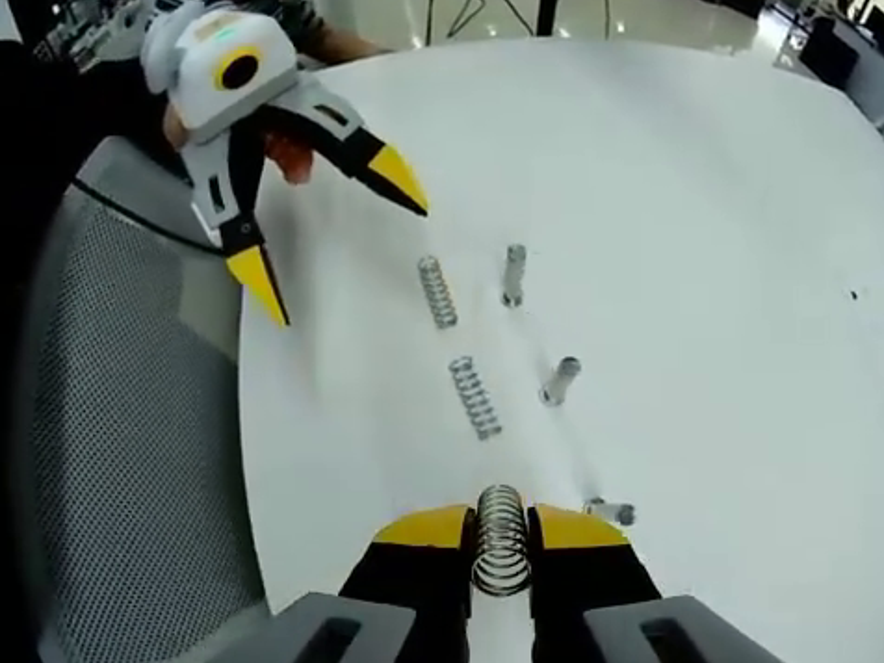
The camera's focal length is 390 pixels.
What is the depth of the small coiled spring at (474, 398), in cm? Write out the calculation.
Physical span ≈ 5.3 cm
Opposite edges: (458, 360), (491, 435)
Span in the image = √((491 − 458)² + (435 − 360)²) = 82 px
Depth = focal length × physical span ÷ span in the image = 390 × 5.3 ÷ 82 = 25.2 cm
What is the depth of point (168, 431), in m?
0.208
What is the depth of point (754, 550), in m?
0.200
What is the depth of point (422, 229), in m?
0.304
